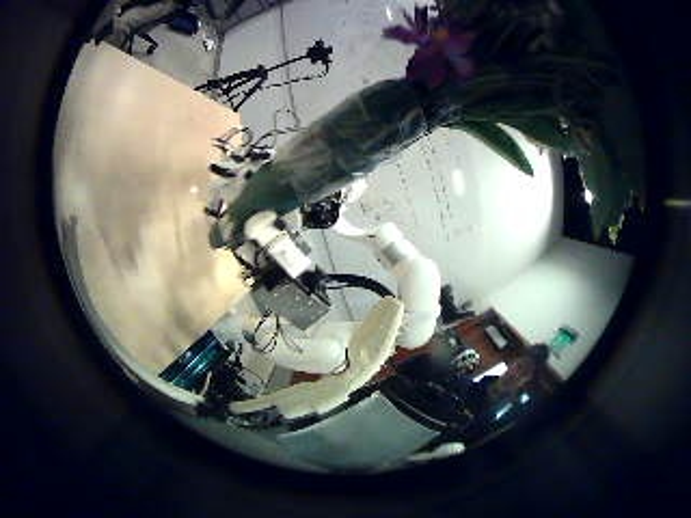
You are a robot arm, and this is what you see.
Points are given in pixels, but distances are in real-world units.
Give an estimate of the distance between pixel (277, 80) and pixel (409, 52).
111.6 cm

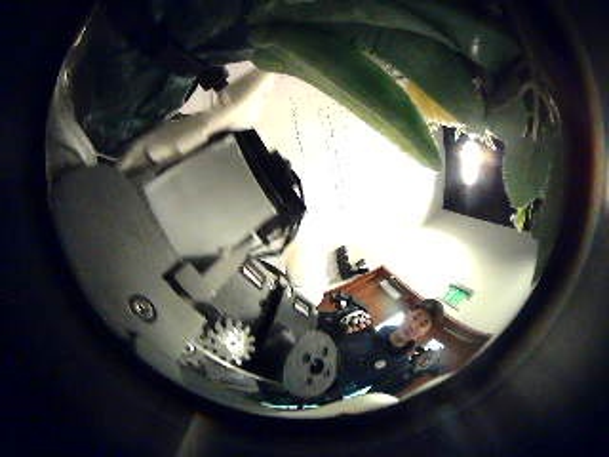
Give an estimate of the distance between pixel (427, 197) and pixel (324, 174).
144.4 cm

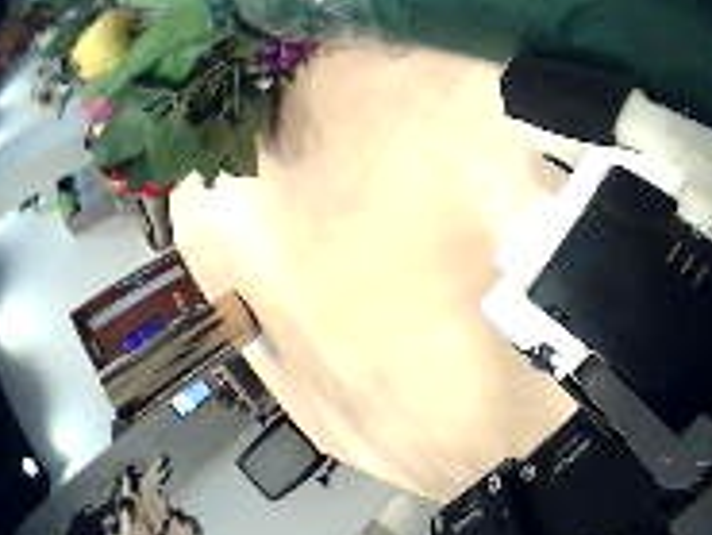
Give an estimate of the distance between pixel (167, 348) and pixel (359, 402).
31.1 cm

